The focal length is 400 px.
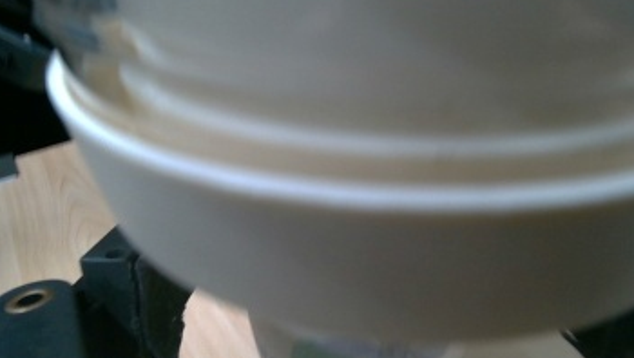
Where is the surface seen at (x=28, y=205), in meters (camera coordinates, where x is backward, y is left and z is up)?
(-0.326, 0.237, -0.021)

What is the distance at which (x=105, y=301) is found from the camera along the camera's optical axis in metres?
0.068

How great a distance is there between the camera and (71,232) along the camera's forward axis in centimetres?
29.9

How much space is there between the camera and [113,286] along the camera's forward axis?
0.067 metres

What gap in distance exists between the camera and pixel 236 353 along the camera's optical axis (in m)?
0.218

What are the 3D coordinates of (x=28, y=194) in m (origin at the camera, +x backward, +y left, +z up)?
(-0.338, 0.246, -0.013)

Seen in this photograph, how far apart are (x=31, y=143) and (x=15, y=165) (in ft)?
0.198

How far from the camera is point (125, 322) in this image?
0.068m

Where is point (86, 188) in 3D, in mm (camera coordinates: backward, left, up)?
(-343, 200, -8)

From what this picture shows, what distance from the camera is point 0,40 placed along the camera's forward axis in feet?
0.718

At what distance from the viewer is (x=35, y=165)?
14.69 inches

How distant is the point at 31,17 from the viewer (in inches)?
10.36

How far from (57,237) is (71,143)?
149mm

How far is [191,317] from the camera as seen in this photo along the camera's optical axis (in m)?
0.236
